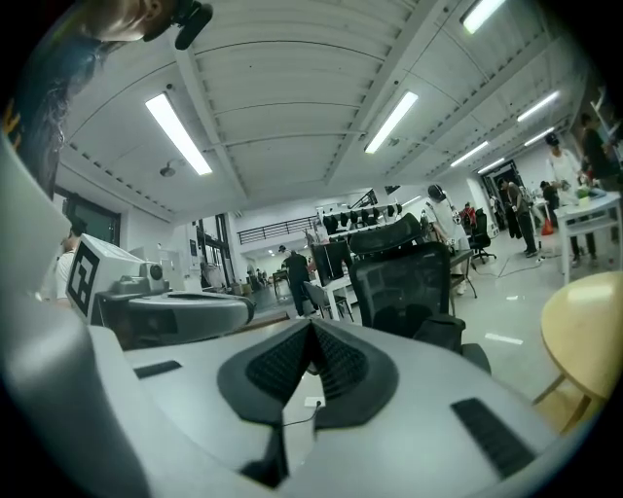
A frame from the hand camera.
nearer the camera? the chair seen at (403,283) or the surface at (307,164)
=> the chair seen at (403,283)
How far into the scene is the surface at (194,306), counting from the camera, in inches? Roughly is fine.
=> approximately 3 inches
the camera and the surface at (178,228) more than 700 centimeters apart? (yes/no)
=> no
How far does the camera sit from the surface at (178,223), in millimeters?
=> approximately 2641 millimeters
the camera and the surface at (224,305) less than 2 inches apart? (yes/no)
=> no
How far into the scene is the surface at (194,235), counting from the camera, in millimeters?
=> approximately 3518 millimeters
